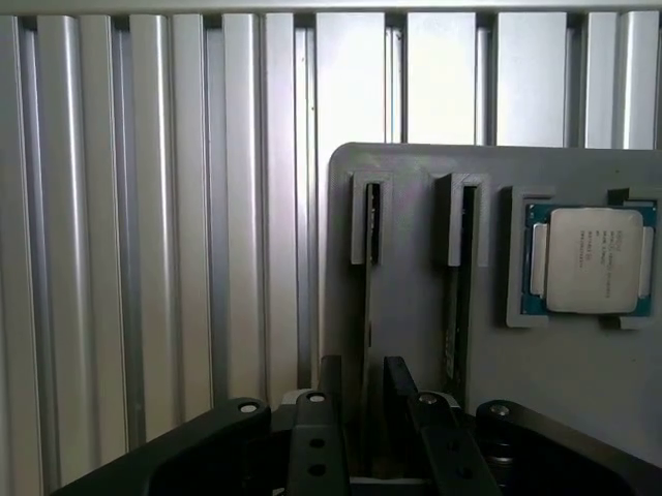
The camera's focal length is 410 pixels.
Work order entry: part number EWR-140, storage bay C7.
Compared with the processor at x=590, y=257, is the spot at x=61, y=456 closer to the camera? Answer yes or no.
=> no
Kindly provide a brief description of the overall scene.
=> A grey fixture with slots and raised brackets rests on a ribbed, silvery surface, and a computer processor sits in the brackets on the right. The black fingers of a gripper extend into view from the bottom of the image.
Determine the distance from the spot at x=55, y=158 to the holder at x=414, y=310. In millimetres, please. Just the number.
=> 172
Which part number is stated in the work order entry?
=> The part number stated in the work order entry is EWR-140.
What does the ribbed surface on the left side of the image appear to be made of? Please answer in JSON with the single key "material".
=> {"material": "metal"}
The holder at x=414, y=310 is how far from the camera (millimetres)? Just the number.
=> 175
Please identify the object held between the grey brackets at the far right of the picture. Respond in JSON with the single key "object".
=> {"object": "computer processor"}
Tell me the distance from the camera to the spot at x=55, y=158. In millimetres, please. Just the number.
=> 179
